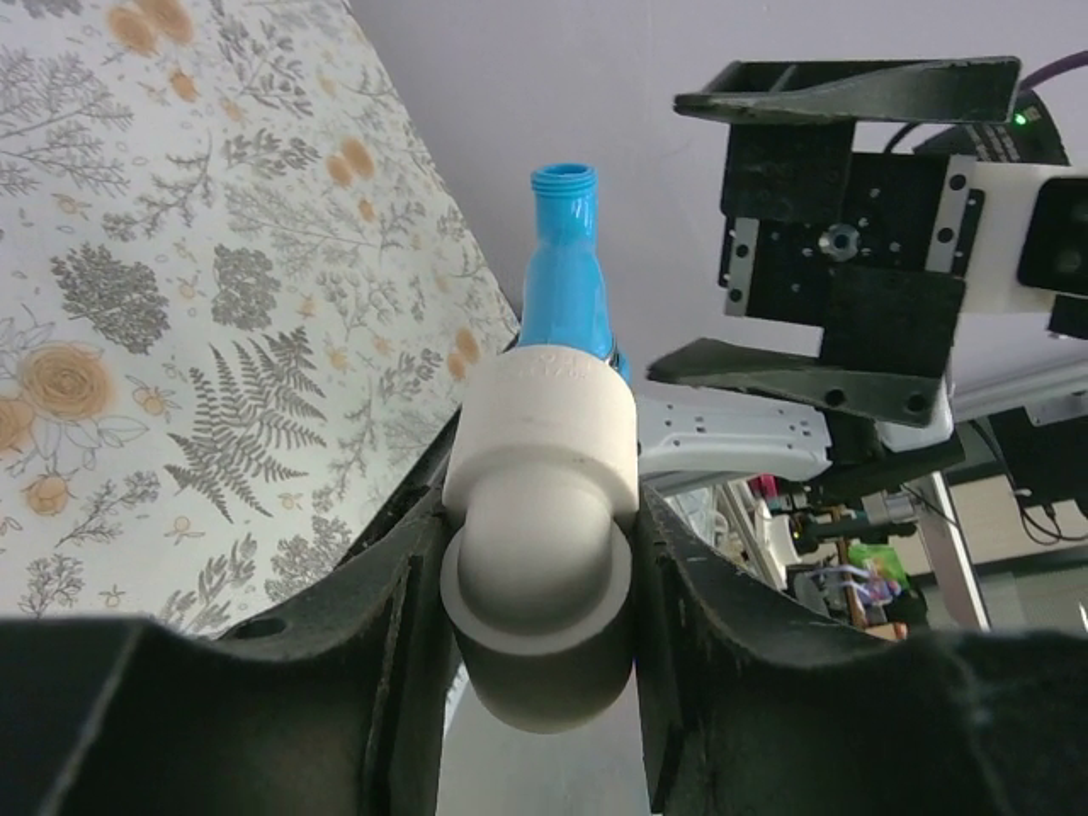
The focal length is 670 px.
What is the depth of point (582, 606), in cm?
10.6
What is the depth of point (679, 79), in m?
0.689
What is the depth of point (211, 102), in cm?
46.4
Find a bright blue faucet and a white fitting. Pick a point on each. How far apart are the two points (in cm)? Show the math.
Bright blue faucet: at (565, 313), depth ≈ 16.1 cm
White fitting: at (541, 476), depth ≈ 11.3 cm
Gap in the image plane ≈ 3.5 cm
Depth gap = 16.1 - 11.3 = 4.8 cm
Total distance = √(gap in the image plane² + depth gap²) = √(3.5² + 4.8²) = 5.9 cm
